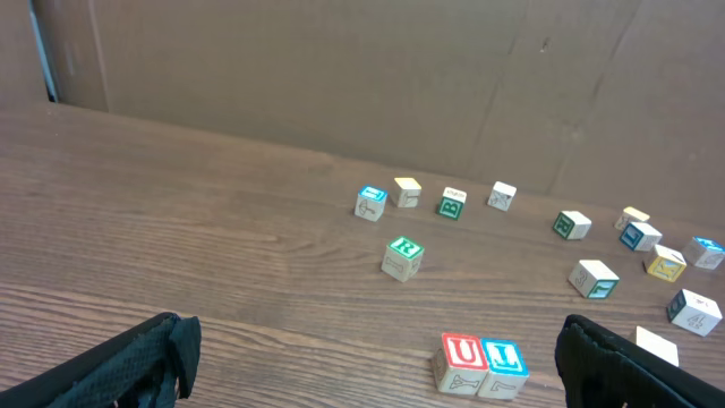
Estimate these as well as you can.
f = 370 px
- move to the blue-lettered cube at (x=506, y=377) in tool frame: right by 10 centimeters / down by 15 centimeters / forward by 11 centimeters
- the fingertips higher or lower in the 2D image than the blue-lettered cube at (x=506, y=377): higher
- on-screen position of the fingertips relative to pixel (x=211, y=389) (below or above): above
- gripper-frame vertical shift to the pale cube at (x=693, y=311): down by 19 centimeters
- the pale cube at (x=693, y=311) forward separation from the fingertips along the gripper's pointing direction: 22 centimeters
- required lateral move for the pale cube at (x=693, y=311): right
